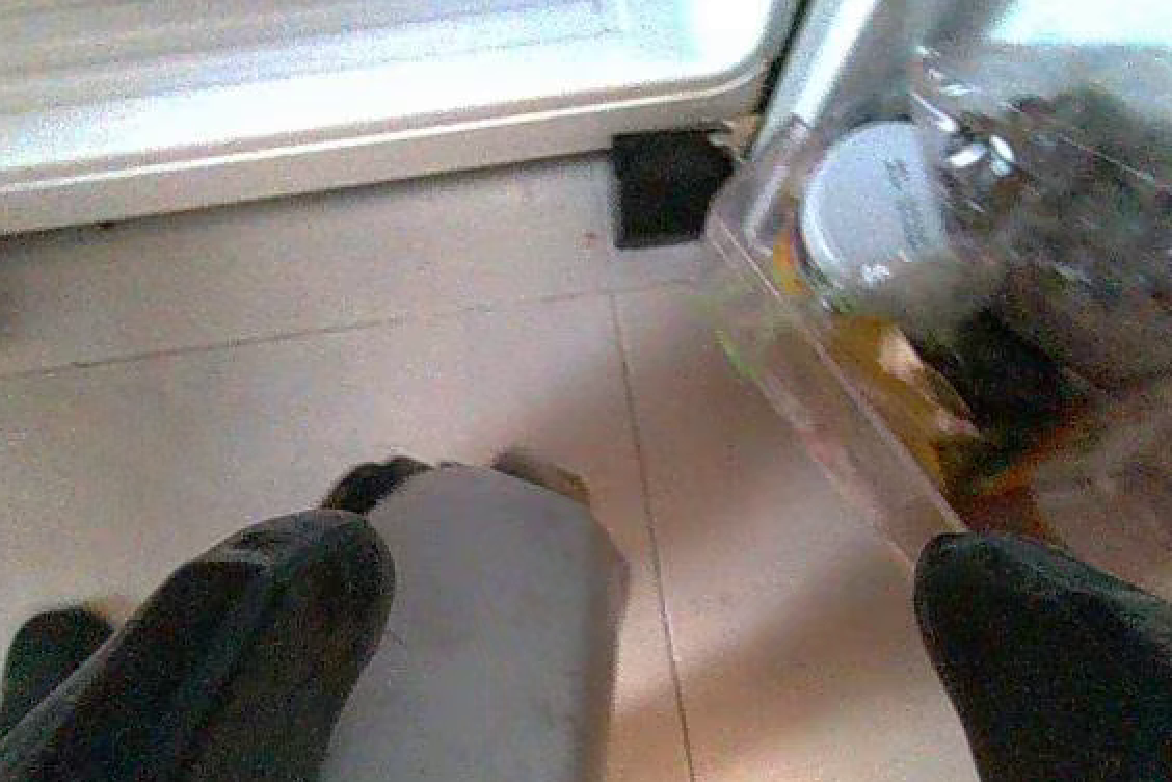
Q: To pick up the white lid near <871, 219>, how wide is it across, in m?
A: Around 0.048 m, I'd say.
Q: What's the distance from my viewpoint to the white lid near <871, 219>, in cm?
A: Estimated at 31.0 cm.
